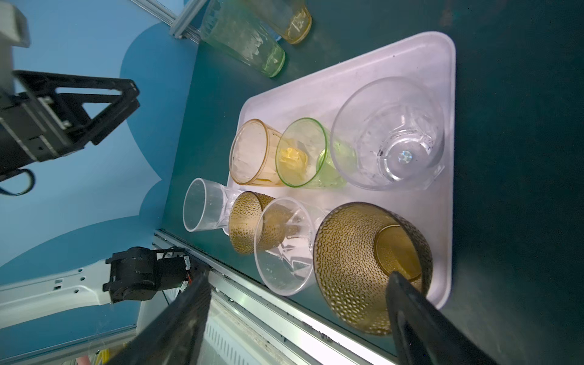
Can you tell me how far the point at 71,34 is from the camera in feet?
1.942

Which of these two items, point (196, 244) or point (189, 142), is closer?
point (196, 244)

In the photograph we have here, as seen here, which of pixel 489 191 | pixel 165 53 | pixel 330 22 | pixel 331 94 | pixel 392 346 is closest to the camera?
pixel 489 191

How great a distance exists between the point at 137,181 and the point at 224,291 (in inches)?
20.27

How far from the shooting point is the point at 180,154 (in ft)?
2.377

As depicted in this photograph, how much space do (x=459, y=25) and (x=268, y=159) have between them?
24.5 cm

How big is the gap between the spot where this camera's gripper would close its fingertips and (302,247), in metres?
0.177

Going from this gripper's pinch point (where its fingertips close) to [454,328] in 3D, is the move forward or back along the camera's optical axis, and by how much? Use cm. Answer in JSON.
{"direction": "back", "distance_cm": 2.9}

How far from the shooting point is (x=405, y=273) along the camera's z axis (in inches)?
7.92

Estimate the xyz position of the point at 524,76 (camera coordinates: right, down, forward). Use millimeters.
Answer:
(197, -73, 175)

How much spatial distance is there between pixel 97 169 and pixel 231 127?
1.528 ft

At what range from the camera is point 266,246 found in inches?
9.16

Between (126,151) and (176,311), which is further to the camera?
(126,151)

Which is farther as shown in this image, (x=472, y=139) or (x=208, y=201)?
(x=208, y=201)

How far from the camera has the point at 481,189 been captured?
0.180 meters

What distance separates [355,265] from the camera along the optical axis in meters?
0.193

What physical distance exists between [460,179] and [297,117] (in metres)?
0.234

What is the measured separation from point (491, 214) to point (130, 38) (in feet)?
3.247

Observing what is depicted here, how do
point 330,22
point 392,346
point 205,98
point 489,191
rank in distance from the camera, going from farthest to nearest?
point 205,98, point 330,22, point 392,346, point 489,191

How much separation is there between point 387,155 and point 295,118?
17.2 centimetres

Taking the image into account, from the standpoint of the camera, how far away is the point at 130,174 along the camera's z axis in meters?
0.671

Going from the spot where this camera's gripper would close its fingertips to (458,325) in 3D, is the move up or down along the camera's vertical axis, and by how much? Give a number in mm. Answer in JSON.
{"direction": "down", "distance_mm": 74}

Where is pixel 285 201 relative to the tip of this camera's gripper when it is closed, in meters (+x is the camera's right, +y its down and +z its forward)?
(-0.008, -0.018, 0.117)

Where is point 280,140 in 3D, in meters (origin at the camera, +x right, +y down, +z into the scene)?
(-0.016, -0.031, 0.246)

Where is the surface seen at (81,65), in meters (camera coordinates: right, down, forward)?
(-0.629, -0.282, 0.604)

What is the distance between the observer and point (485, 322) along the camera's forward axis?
6.43 inches

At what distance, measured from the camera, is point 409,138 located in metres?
0.222
